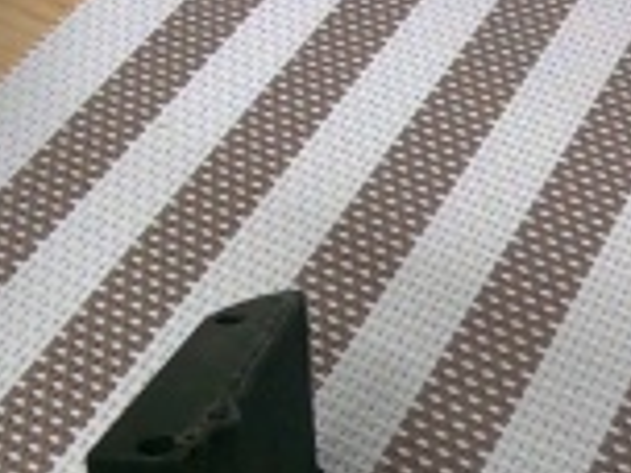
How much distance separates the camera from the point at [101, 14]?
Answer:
16 cm
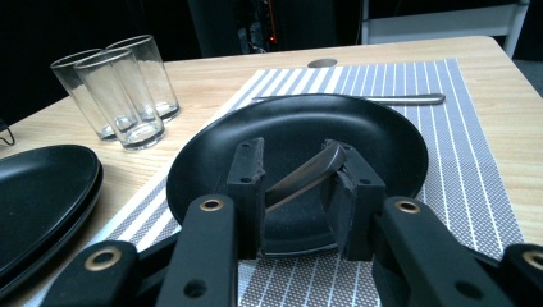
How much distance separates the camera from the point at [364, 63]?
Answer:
44 cm
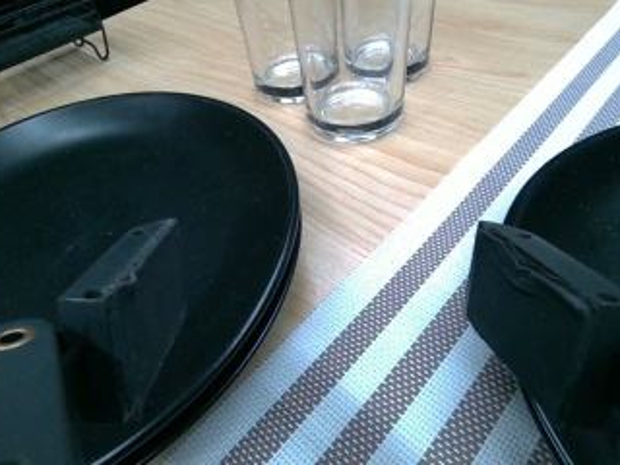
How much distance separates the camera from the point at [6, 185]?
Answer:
22 cm
